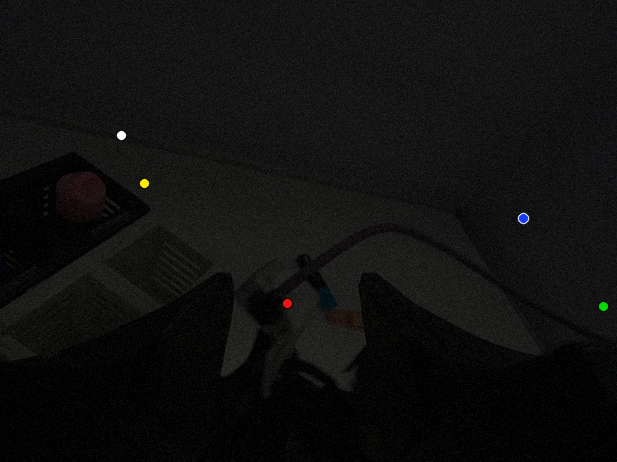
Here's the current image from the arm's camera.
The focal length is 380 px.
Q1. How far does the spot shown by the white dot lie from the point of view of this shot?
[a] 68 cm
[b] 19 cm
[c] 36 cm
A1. [a] 68 cm

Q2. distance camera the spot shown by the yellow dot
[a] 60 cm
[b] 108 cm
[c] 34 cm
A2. [a] 60 cm

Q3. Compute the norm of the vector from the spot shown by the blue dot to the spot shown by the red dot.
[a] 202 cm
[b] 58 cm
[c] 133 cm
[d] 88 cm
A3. [d] 88 cm

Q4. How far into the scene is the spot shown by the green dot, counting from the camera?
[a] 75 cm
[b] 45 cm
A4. [a] 75 cm

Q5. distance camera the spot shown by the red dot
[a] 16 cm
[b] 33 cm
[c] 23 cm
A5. [c] 23 cm

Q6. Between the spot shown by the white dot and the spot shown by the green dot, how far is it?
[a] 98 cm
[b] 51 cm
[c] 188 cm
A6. [a] 98 cm

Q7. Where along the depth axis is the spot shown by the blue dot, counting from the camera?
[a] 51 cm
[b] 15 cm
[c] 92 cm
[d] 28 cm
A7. [c] 92 cm

